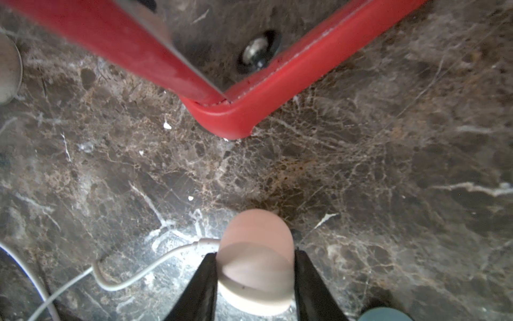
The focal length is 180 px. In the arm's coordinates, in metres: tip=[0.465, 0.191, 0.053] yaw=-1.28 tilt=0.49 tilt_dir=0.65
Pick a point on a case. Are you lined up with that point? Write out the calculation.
Case: at (256, 278)
Where the gripper would land: (256, 261)
Offset right in the image ≈ 0.002 m
Offset up in the image ≈ 0.001 m
Image right, in the arm's axes = (cos(yaw), sin(yaw)) = (cos(-1.28), sin(-1.28)) = (0.287, -0.958)
Image up, in the arm's axes = (-sin(yaw), cos(yaw)) = (0.958, 0.287)
Move = offset right · image right + offset up · image up = 0.002 · (0.287, -0.958) + 0.001 · (0.958, 0.287) = (0.002, -0.002) m
Goal = tip + move = (0.465, 0.191) + (0.002, -0.002) = (0.467, 0.189) m
Length of the move = √(0.002² + (-0.002)²) = 0.003 m
Lined up (within 0.02 m)? 0.003 < 0.02, so yes
